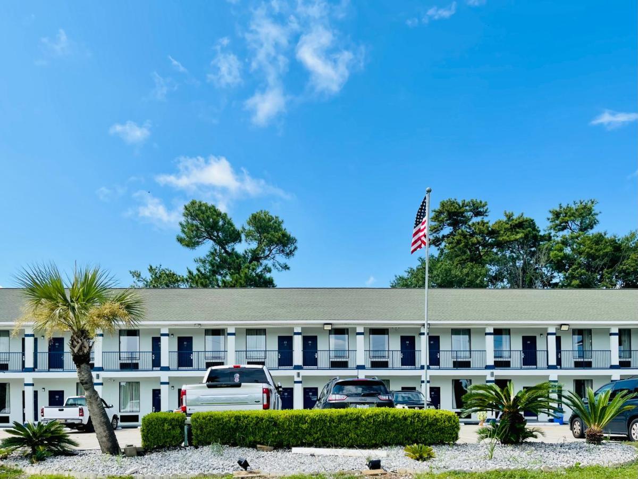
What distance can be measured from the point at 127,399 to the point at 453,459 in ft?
75.6

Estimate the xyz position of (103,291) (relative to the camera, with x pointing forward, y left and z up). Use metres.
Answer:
(14.30, 4.70, -1.14)

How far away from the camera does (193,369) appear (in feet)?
100

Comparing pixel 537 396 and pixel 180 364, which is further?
pixel 180 364

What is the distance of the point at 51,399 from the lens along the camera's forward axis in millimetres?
31062

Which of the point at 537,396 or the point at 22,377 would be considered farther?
the point at 22,377

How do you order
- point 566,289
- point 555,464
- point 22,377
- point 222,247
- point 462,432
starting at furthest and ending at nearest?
point 222,247
point 566,289
point 22,377
point 462,432
point 555,464

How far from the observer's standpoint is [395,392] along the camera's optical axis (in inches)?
1027

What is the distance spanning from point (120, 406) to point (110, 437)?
19.1 metres

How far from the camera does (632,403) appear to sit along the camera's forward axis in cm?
1647

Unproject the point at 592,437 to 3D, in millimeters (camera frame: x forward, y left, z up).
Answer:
(13195, -5505, -3993)

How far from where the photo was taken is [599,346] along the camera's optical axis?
3247 cm

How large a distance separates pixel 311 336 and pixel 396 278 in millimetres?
26230

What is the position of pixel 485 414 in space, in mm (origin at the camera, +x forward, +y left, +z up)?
(22938, -5842, -6121)

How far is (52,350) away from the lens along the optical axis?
1262 inches

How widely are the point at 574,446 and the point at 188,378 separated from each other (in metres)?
21.6

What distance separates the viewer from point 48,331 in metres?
14.1

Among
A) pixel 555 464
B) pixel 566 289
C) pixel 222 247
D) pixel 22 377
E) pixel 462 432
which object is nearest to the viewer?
pixel 555 464

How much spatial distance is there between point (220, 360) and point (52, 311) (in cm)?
1849

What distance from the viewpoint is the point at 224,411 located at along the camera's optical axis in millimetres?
13562

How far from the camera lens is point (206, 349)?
105ft

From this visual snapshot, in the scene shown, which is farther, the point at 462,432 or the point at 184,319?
the point at 184,319

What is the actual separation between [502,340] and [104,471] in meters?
24.5
